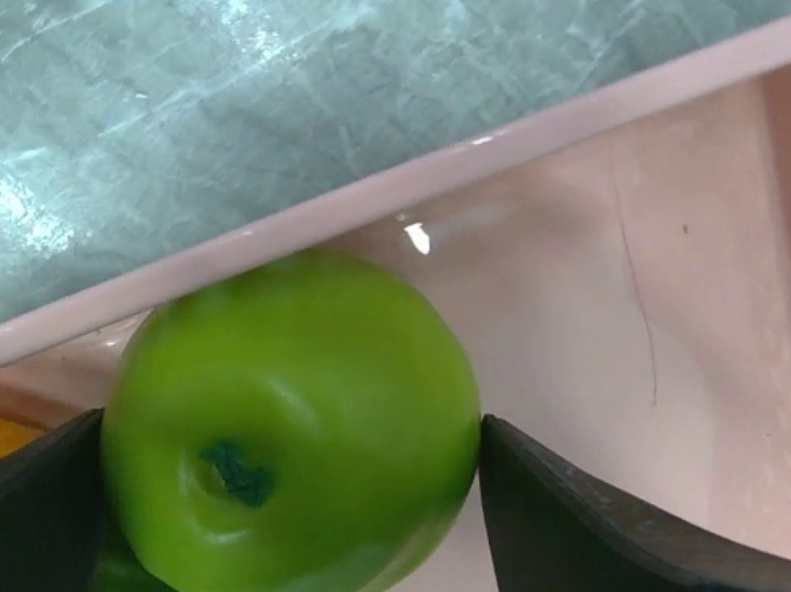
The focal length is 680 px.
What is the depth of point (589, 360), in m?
0.19
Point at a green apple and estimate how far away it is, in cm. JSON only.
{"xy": [292, 425], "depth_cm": 11.1}
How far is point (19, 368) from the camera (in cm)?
17.8
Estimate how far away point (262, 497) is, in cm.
11.3
